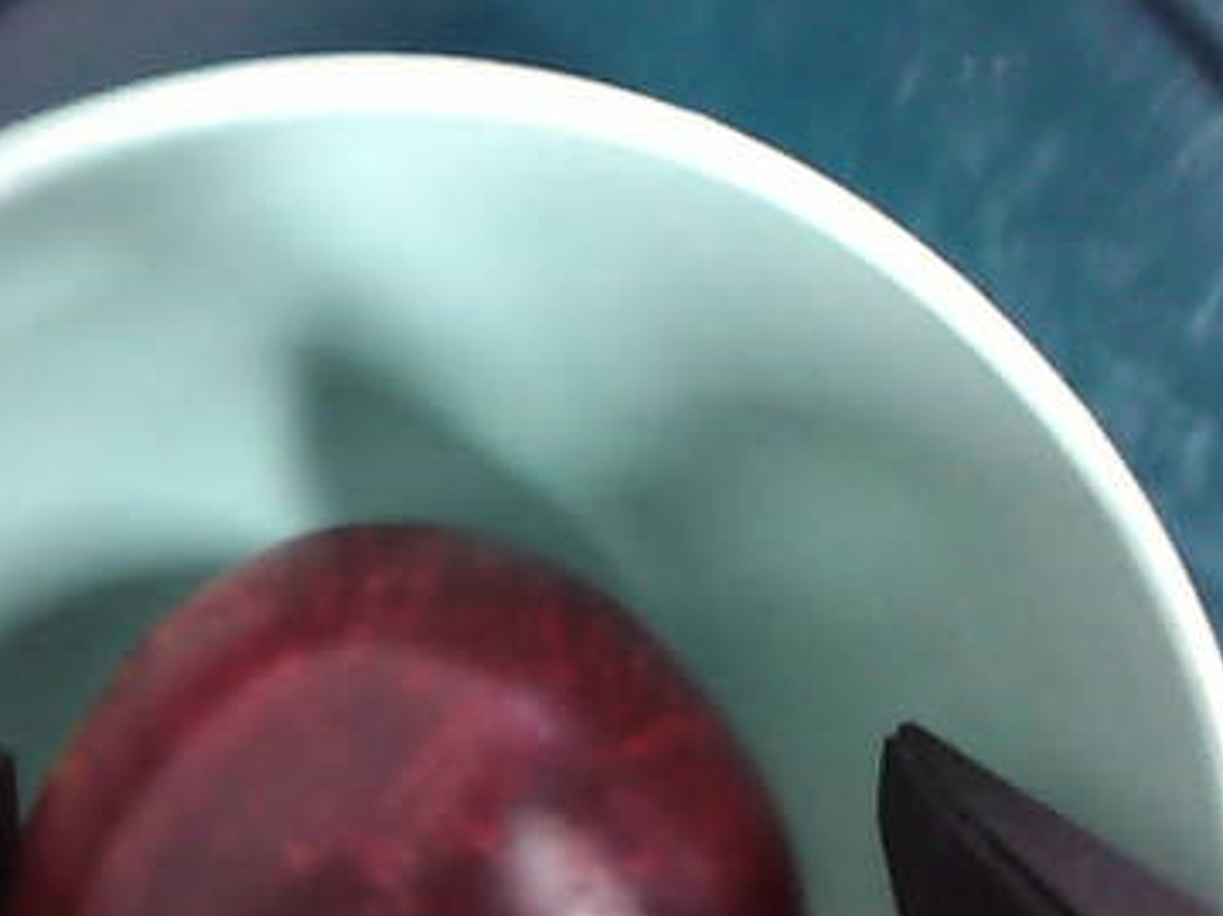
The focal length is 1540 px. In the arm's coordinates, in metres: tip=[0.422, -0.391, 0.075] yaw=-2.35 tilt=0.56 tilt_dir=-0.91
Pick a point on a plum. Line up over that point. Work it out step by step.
Plum: pixel (403, 890)
Spot straight below the gripper: (467, 779)
Gap right in the picture ≈ -0.006 m
Gap up in the picture ≈ -0.006 m
Picture right, in the arm's axes = (cos(yaw), sin(yaw)) = (cos(-2.35), sin(-2.35)) = (-0.703, -0.711)
Picture up, in the arm's axes = (-sin(yaw), cos(yaw)) = (0.711, -0.703)
Move = gap right · picture right + gap up · picture up = -0.006 · (-0.703, -0.711) + (-0.006) · (0.711, -0.703) = (0.000, 0.008) m
Target = tip + move = (0.422, -0.391) + (0.000, 0.008) = (0.422, -0.383) m
Distance to move = √(0.000² + 0.008²) = 0.008 m
Lined up to begin with (within 0.02 m)? 0.008 < 0.02, so yes
